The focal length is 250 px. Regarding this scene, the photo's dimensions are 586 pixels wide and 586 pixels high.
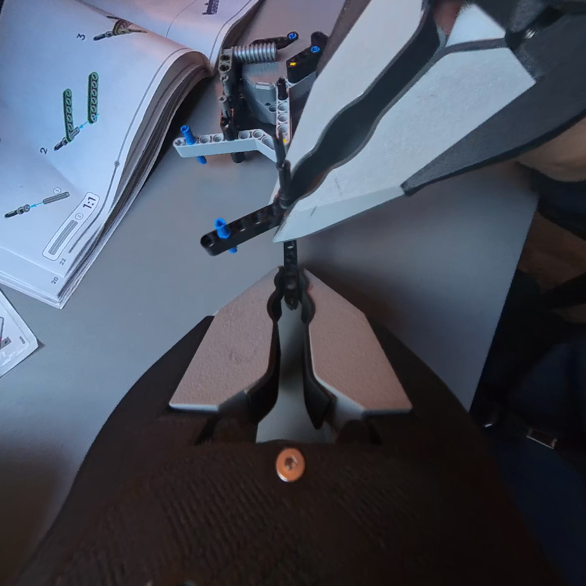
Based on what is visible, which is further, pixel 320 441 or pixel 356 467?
pixel 320 441

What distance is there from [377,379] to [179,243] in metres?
0.140

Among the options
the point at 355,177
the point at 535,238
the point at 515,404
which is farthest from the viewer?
the point at 535,238

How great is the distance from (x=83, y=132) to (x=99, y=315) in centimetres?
11.5

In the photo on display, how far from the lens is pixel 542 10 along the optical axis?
6.7 centimetres

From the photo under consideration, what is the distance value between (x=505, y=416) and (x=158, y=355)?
0.263 meters

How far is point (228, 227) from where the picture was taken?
0.110 meters

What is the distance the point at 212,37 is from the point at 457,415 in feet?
0.891

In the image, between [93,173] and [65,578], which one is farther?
[93,173]

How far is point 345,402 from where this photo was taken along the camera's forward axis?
0.066 m

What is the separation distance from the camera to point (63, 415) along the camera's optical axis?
130mm

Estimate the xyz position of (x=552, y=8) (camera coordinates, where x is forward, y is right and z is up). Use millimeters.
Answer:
(66, 70, 77)

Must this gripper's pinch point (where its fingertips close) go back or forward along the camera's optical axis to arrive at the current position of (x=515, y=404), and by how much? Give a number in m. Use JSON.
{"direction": "forward", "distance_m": 0.045}

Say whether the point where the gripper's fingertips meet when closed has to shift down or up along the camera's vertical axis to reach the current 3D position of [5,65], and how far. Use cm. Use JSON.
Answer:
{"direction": "up", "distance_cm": 13.4}

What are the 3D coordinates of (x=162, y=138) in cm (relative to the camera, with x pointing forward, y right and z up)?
(16.3, -8.7, 10.3)

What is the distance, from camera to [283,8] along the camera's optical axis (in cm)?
20.9

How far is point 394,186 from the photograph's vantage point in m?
0.090

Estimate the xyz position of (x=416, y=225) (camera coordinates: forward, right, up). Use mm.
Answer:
(169, 85, 47)

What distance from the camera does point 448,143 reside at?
8.0 centimetres

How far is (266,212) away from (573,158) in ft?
0.423

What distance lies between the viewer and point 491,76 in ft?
0.237

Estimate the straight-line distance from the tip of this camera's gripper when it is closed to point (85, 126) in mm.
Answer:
156

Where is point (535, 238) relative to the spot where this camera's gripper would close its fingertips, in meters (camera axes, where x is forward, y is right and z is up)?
(0.878, 1.015, 0.215)

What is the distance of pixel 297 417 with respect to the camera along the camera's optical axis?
0.137 m

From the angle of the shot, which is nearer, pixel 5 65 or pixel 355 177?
pixel 355 177

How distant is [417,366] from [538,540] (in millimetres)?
200

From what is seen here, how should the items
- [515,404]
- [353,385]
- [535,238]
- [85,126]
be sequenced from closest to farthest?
[353,385] → [85,126] → [515,404] → [535,238]
